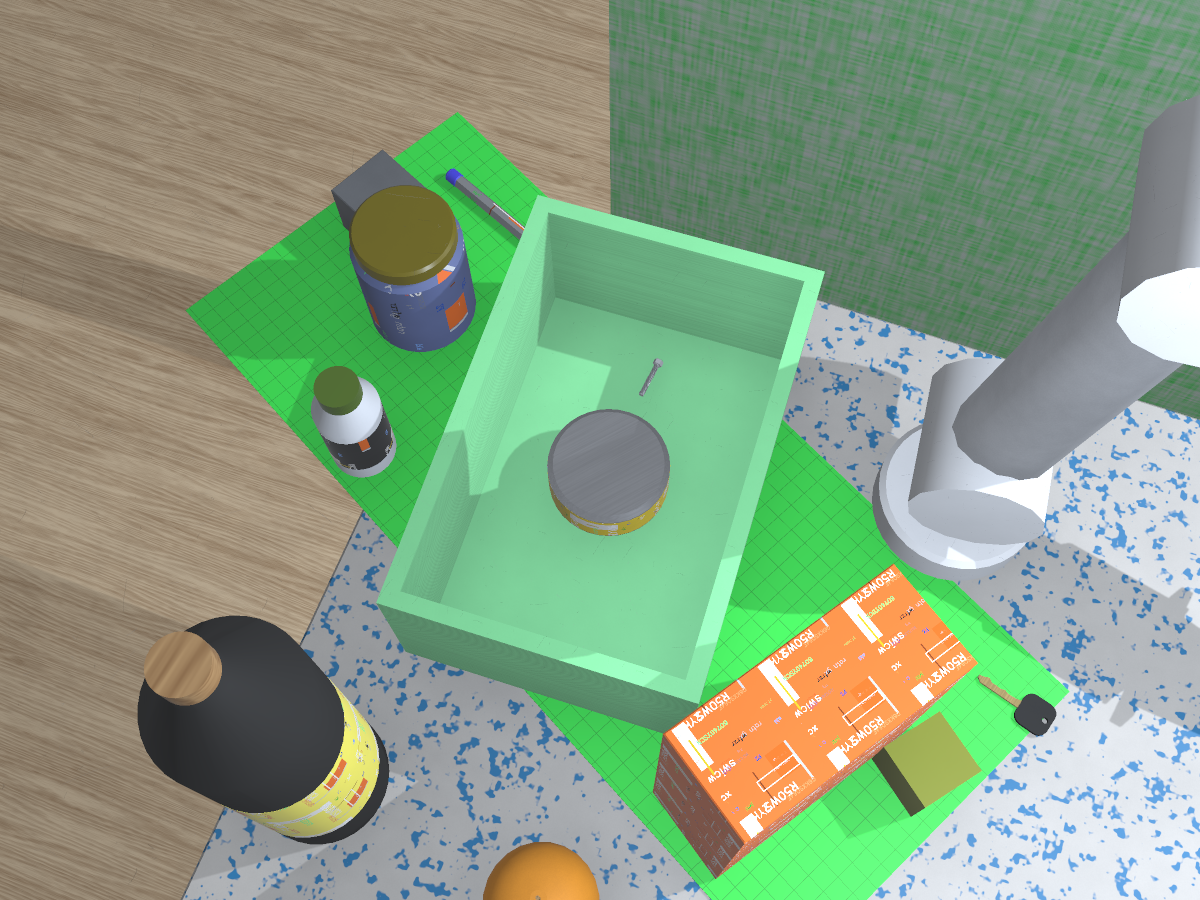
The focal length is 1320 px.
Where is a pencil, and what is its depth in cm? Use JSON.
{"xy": [485, 202], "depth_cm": 102.6}
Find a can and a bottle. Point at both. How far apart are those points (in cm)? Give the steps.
Can: at (608, 472), depth ~ 90.9 cm
Bottle: at (260, 730), depth ~ 62.7 cm
Difference in the image plane ~ 20.4 cm
Depth difference = 90.9 - 62.7 = 28.2 cm
Total distance = sqrt(difference in the image plane**2 + depth difference**2) = sqrt(20.4**2 + 28.2**2) = 34.8 cm
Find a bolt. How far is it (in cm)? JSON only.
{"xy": [656, 365], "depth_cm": 97.3}
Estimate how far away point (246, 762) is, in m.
0.631
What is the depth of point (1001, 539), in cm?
84.6
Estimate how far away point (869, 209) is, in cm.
132.5
